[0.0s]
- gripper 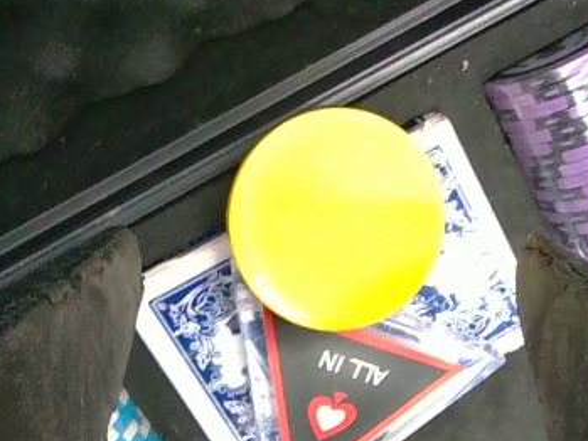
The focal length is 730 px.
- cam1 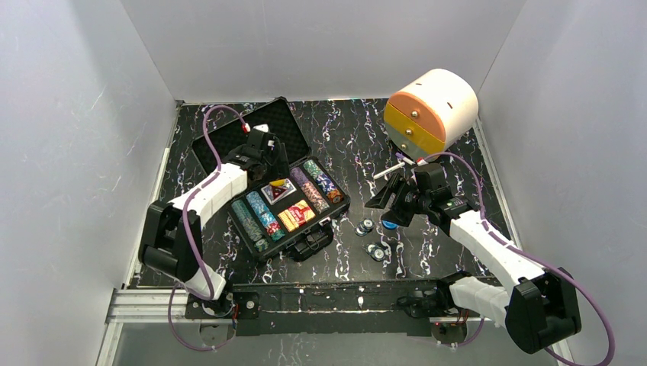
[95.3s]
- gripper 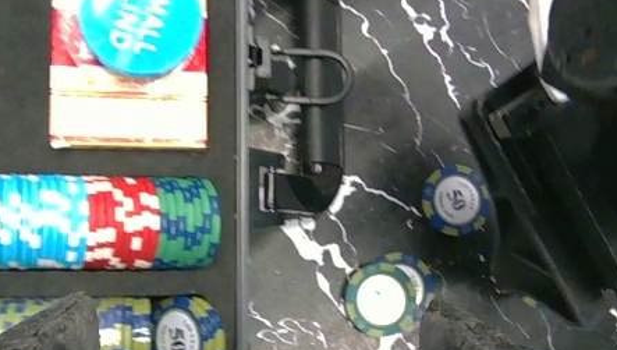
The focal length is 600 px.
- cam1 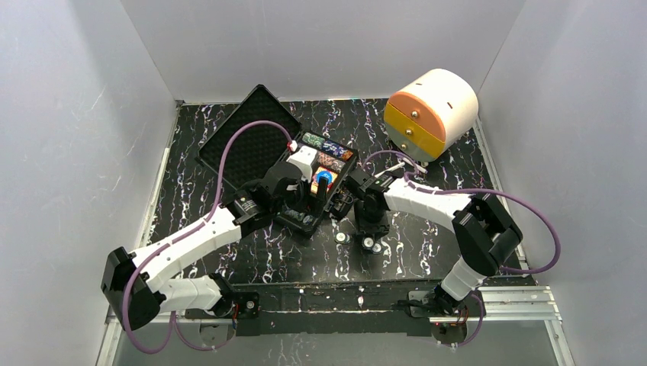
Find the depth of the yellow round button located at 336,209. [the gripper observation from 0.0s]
0.164 m
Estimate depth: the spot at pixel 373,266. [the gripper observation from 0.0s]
0.166 m
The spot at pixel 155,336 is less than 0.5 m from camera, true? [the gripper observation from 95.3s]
yes
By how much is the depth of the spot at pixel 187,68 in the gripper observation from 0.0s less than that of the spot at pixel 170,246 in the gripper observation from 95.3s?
0.072 m
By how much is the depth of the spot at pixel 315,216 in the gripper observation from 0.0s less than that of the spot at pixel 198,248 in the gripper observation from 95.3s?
0.085 m
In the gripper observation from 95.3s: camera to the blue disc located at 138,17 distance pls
0.245 m
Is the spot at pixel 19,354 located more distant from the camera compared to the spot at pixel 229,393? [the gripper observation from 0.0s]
no
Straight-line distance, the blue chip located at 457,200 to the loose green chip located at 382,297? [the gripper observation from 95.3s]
0.071 m
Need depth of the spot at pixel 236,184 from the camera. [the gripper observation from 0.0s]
0.162 m
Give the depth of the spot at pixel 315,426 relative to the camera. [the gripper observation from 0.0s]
0.178 m
